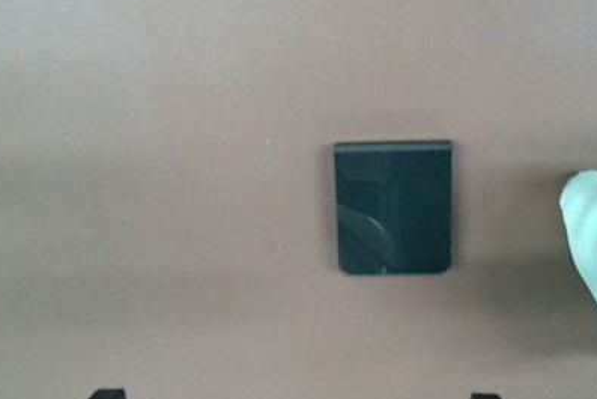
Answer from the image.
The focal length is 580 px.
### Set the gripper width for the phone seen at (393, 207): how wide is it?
Around 2.9 inches across.

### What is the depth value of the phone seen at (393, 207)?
Roughly 14.2 inches from the viewpoint.

